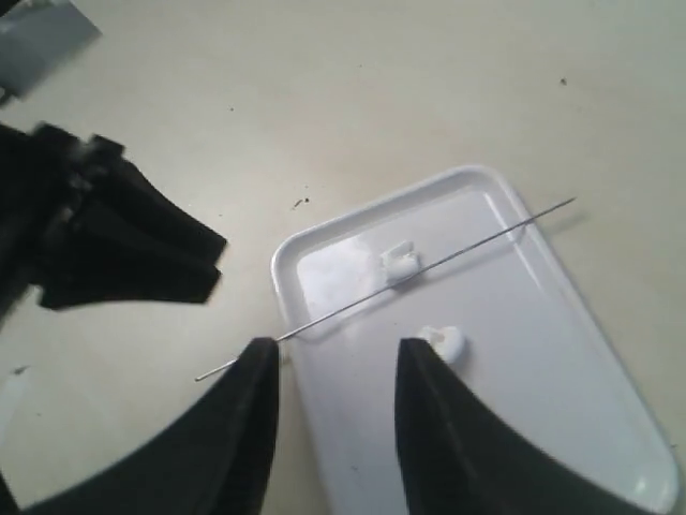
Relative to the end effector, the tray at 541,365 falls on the right.
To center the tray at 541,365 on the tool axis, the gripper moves 0.133 meters to the right and 0.128 meters down.
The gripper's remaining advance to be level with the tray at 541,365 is 0.190 meters.
